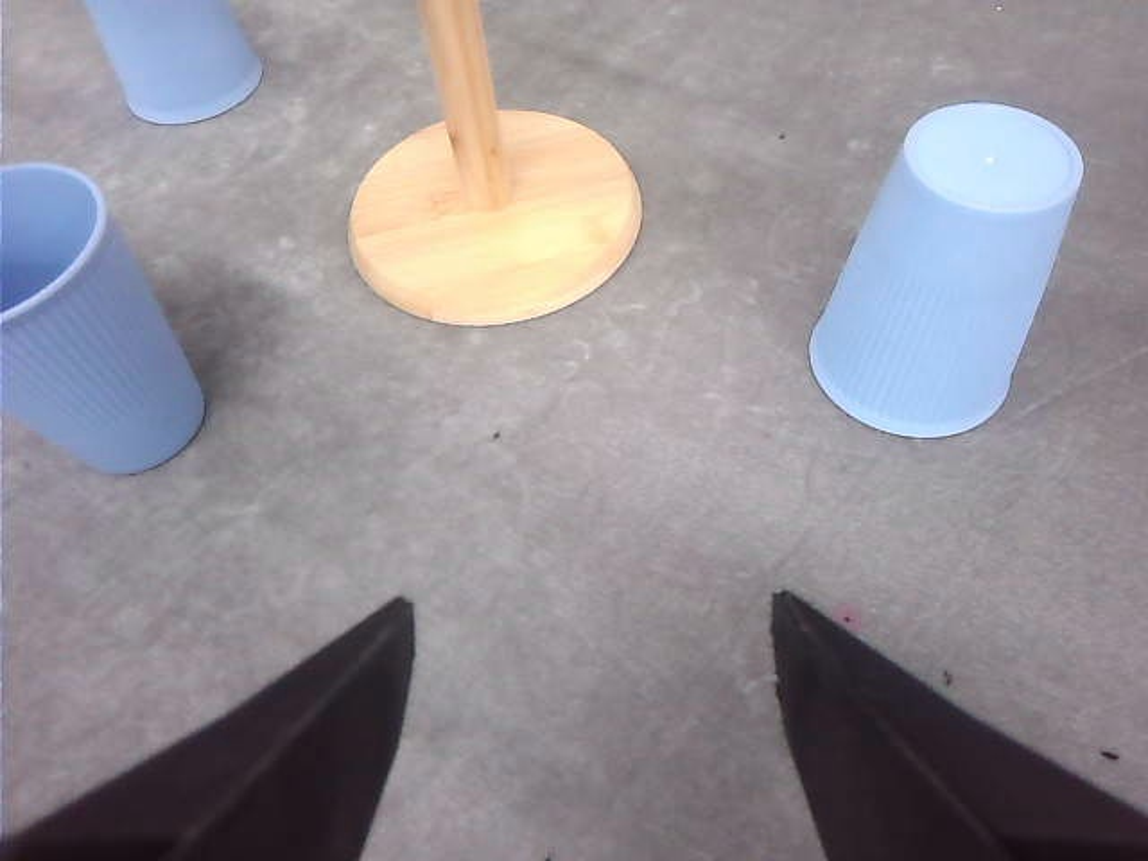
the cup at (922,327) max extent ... 0.125 m
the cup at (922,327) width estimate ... 0.067 m
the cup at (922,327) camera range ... 0.295 m
